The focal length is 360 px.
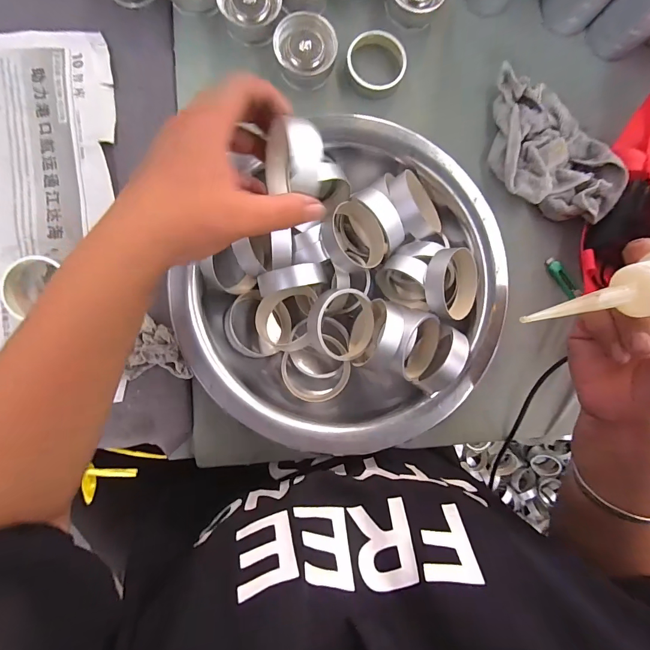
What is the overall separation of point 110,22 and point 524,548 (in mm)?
603

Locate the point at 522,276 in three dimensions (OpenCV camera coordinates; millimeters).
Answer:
(234, -58, 431)

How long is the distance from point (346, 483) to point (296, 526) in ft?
0.20

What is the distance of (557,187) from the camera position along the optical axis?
40.4 centimetres

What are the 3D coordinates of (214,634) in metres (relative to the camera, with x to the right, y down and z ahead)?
(-0.063, 0.175, 0.206)

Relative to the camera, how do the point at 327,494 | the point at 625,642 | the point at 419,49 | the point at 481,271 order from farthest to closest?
the point at 419,49
the point at 481,271
the point at 327,494
the point at 625,642

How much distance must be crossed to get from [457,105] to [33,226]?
1.545 feet

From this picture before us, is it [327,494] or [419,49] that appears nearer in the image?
[327,494]

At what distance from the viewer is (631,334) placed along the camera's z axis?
22.1 cm

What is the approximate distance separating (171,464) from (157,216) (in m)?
0.34

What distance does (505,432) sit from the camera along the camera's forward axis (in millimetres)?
412

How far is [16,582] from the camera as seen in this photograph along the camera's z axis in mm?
210

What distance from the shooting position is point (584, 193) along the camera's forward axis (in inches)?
15.28

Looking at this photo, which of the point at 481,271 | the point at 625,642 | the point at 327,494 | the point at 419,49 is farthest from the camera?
the point at 419,49

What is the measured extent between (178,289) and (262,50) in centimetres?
28.7

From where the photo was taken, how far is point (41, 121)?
366mm

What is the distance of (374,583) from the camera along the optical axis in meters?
0.24

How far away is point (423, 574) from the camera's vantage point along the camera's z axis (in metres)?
0.23

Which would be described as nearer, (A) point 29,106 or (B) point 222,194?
(B) point 222,194

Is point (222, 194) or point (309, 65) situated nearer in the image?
point (222, 194)

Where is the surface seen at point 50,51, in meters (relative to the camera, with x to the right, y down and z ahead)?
(-0.275, -0.273, 0.363)

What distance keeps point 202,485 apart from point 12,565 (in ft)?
0.76

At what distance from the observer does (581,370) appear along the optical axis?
10.40 inches
